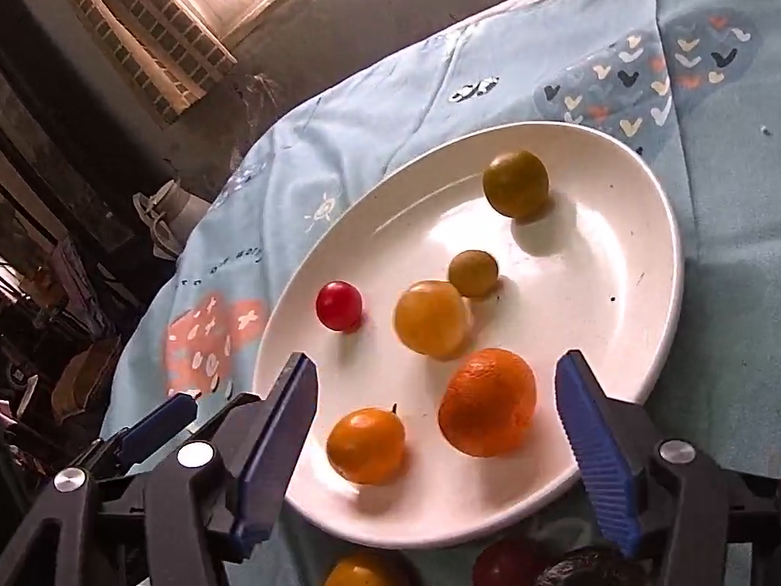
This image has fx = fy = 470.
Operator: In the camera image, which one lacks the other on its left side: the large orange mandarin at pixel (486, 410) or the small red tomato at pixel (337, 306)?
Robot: the small red tomato
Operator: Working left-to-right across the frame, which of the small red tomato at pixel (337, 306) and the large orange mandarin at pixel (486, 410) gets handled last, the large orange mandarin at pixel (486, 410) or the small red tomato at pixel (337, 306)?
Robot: the large orange mandarin
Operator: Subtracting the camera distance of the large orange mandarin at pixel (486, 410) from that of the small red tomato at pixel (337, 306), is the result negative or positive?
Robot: positive
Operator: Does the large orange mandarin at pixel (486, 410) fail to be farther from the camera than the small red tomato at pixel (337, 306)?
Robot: yes
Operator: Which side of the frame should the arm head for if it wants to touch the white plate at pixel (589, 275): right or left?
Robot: right
